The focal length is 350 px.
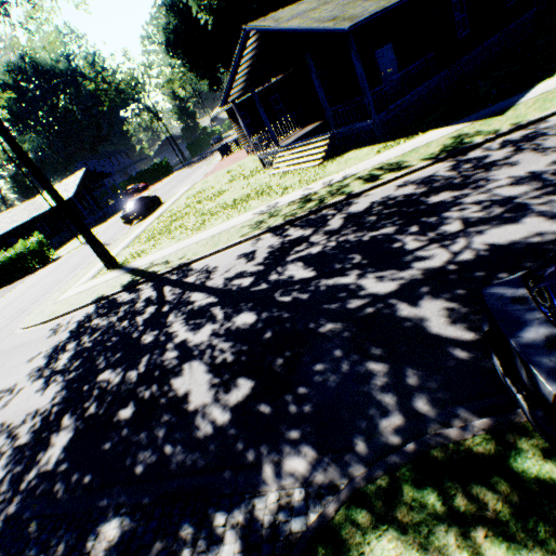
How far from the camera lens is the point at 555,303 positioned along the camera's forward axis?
10.1 ft

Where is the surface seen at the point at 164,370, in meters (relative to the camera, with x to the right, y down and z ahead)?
(-2.51, 2.08, 7.70)

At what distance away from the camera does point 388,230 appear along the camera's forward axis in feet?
27.5

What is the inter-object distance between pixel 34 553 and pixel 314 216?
33.5 ft

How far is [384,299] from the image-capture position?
6.27 metres

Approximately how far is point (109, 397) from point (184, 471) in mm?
3708

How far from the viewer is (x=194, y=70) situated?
1428 inches

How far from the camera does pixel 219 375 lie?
6600 mm

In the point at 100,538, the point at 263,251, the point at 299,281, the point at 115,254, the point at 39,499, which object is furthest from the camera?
the point at 115,254

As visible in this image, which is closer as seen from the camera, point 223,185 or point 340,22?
point 340,22

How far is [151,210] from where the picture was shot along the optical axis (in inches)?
1279

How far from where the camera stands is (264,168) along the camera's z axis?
23649 millimetres

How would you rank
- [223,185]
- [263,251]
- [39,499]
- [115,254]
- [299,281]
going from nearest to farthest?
[39,499]
[299,281]
[263,251]
[115,254]
[223,185]

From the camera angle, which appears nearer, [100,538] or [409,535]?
[409,535]

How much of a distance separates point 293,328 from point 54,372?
8297 millimetres

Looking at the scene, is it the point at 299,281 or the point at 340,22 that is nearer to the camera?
the point at 299,281

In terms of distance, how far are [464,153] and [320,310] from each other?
7.27 metres

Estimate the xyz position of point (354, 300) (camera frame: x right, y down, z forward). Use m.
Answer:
(1.49, 0.44, 6.67)

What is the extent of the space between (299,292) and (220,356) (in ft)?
7.35

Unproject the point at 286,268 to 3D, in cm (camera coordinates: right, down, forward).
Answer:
(23, -23, 924)

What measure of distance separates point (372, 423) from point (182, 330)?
19.7 ft

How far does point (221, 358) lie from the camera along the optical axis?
7065mm

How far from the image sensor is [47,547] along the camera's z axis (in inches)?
195
